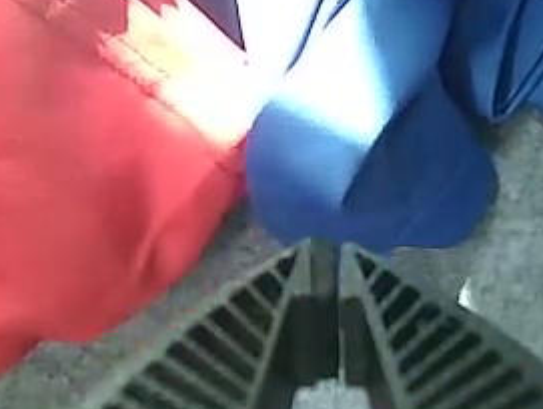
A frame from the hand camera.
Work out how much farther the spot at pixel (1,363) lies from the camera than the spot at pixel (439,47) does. 40 millimetres.
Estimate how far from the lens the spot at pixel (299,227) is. 222 millimetres.
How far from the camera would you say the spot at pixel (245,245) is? 294 millimetres.
